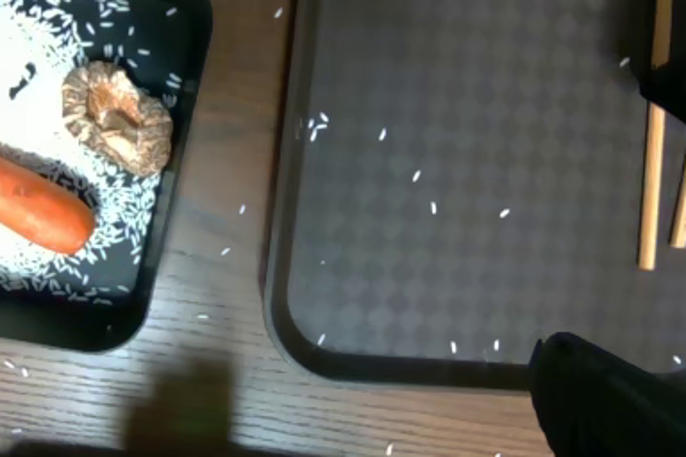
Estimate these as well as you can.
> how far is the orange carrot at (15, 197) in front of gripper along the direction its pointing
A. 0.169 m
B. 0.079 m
A.
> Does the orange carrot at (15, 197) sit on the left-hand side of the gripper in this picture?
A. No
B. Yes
B.
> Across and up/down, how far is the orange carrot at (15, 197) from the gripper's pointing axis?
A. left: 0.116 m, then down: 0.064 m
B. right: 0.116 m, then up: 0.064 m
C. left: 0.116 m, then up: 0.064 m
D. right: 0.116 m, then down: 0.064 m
A.
